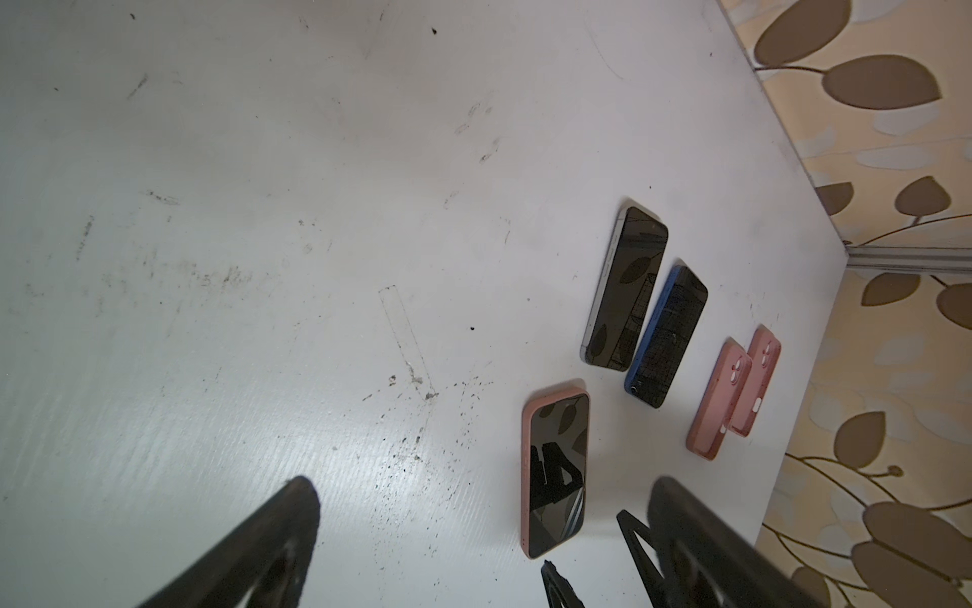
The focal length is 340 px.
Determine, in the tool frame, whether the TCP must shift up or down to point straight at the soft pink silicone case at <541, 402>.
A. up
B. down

B. down

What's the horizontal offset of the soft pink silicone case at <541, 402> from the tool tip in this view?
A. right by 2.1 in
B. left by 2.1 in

A. right by 2.1 in

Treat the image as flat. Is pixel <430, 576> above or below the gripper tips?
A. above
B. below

B. below

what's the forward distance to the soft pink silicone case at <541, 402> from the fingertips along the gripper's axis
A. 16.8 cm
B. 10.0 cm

A. 16.8 cm

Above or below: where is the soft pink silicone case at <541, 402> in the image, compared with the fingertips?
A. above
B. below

A. above

